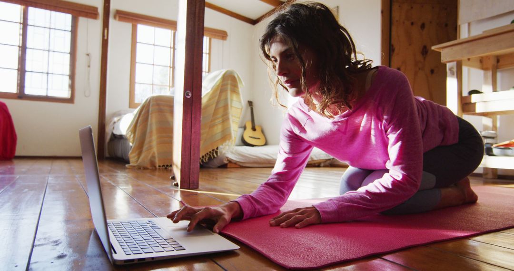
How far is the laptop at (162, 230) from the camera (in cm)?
69.6
